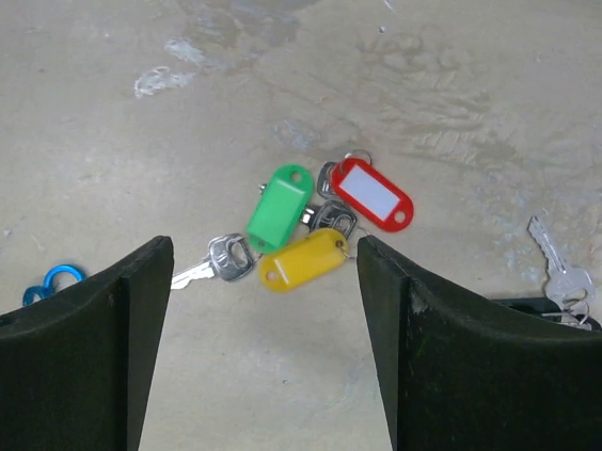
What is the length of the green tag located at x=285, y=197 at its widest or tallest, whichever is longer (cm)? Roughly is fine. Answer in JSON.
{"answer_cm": 5}
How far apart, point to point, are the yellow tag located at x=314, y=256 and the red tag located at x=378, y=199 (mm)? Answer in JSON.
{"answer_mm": 44}
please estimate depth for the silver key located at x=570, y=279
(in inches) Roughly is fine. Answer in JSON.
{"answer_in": 9}
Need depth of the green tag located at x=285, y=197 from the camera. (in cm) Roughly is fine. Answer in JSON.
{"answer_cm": 22}
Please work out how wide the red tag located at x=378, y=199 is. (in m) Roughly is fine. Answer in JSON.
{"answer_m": 0.02}
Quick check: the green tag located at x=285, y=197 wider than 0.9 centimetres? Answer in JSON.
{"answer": true}
